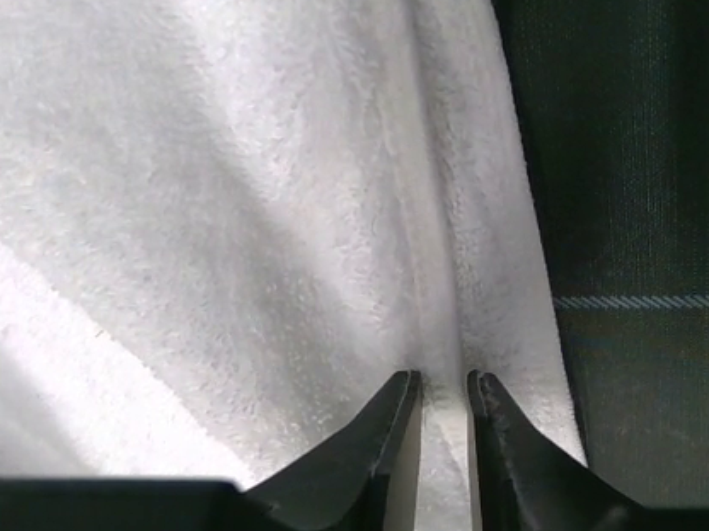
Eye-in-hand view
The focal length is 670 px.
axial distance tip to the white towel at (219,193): 28 millimetres.
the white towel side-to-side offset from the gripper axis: 47 millimetres left.
